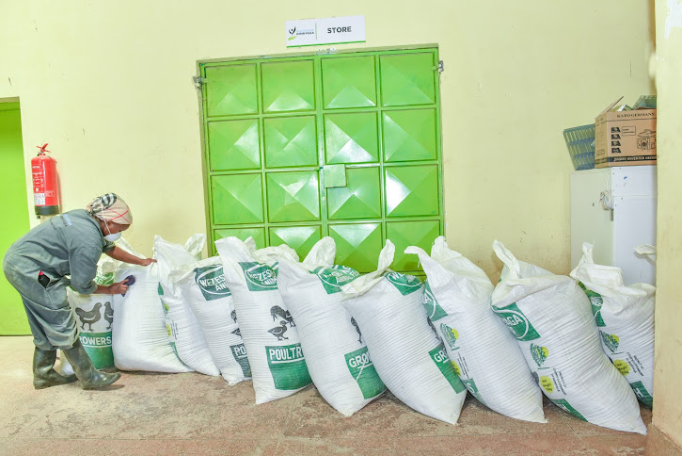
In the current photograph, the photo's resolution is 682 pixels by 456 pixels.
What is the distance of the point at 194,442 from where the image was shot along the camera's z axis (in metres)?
2.16

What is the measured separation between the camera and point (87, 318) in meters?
2.99

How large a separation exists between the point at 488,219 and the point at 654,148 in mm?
1065

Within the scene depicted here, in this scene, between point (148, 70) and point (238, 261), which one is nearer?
point (238, 261)

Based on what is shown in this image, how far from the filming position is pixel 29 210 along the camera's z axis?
3.65m

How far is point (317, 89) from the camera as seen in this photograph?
3396 millimetres

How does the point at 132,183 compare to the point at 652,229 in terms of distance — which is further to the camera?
the point at 132,183

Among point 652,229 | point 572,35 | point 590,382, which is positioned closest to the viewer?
point 590,382

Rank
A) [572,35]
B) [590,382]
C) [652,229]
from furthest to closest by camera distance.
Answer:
[572,35] > [652,229] > [590,382]

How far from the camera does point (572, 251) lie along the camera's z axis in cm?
323

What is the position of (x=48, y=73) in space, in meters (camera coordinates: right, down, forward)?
(-2.13, -1.12, 3.56)

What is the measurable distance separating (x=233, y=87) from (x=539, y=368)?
264cm

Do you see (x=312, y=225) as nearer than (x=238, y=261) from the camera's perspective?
No

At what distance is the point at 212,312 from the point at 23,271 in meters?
1.02

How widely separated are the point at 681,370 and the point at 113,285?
2830 millimetres

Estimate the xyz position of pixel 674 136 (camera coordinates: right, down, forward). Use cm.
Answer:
(118, -33, 175)

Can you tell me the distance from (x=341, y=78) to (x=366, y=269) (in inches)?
53.0

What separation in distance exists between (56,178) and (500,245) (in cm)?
314

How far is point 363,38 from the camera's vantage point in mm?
3326

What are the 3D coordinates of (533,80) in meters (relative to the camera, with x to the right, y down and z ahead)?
(1.28, -0.98, 3.27)

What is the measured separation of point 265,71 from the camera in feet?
11.2

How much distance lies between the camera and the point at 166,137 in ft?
11.5

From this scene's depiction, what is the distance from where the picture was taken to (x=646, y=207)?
8.43ft
